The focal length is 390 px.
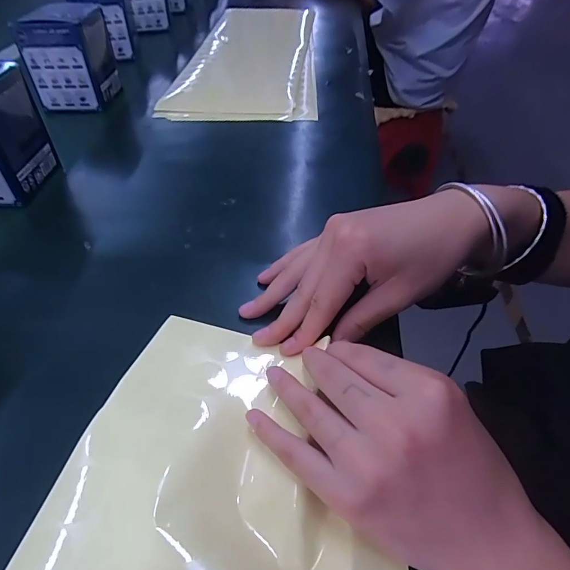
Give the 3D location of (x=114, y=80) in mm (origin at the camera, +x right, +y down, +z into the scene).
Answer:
(-226, -260, 527)

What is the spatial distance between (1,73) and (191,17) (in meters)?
0.666

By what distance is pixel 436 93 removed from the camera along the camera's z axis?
47.36 inches

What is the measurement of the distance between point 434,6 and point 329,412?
1.163 m

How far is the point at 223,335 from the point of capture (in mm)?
244

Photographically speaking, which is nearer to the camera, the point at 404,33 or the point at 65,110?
the point at 65,110

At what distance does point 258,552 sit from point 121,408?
0.323 ft

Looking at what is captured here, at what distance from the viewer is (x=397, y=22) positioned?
1.066 metres

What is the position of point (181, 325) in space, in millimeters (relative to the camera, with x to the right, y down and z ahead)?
(-68, 29, 245)

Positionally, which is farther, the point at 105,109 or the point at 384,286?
the point at 105,109

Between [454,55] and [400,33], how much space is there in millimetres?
167

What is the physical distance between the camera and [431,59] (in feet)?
3.659

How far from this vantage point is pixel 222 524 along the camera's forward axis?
0.506 feet

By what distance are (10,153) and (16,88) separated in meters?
0.056

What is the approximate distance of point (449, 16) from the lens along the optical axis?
106.4 centimetres

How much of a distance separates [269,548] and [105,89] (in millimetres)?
544

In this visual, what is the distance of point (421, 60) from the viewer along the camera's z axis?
3.647 ft

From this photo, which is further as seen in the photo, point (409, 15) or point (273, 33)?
point (409, 15)

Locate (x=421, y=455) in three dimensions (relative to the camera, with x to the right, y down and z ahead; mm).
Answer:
(48, 63, 138)

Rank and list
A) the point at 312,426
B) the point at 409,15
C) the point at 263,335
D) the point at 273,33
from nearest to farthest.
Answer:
the point at 312,426 < the point at 263,335 < the point at 273,33 < the point at 409,15

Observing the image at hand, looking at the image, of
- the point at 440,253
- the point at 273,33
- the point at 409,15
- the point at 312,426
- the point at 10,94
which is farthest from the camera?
the point at 409,15

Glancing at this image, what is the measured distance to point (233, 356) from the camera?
0.231m

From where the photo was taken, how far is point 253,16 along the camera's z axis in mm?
848
